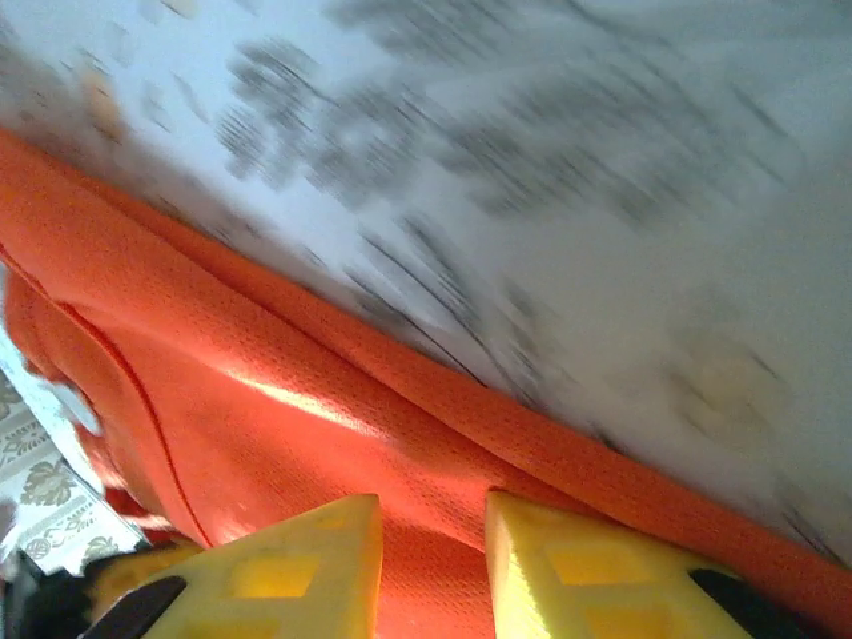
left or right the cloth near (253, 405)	left
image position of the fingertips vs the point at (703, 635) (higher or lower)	higher
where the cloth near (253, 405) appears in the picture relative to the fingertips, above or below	above
